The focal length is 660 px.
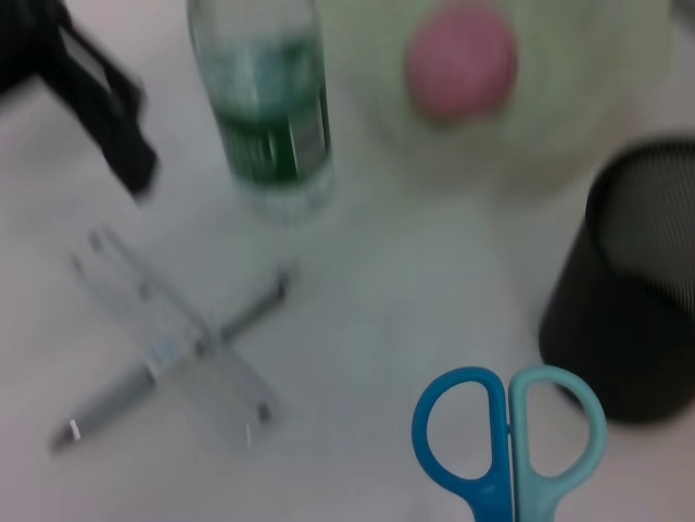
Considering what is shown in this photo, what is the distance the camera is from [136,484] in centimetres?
30.4

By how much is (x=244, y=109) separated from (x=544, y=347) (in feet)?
0.599

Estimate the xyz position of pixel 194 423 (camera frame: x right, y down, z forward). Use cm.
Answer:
(-7.7, 7.7, 31.8)

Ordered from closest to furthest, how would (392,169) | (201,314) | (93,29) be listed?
(201,314)
(392,169)
(93,29)

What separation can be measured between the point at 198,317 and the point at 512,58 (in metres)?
0.224

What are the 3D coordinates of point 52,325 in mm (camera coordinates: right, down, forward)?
(-158, 33, 348)

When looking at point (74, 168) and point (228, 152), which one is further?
point (74, 168)

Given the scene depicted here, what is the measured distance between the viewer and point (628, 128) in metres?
0.401

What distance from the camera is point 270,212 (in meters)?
0.374

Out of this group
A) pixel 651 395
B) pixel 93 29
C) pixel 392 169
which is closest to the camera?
pixel 651 395

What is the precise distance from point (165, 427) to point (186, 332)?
4.8 centimetres

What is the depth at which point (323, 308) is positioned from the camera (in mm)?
347

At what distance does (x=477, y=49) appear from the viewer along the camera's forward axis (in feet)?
1.184

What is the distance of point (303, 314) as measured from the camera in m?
0.346

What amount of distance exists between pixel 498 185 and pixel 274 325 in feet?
0.502

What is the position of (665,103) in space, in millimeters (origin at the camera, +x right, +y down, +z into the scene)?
(191, -98, 410)

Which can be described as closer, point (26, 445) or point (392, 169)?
point (26, 445)

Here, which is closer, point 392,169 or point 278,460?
point 278,460

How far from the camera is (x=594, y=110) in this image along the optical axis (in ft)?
1.331

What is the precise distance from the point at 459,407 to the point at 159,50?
1.012 ft

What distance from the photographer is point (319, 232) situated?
371 millimetres

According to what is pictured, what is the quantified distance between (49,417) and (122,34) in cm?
26.7

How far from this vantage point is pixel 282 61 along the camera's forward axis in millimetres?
287
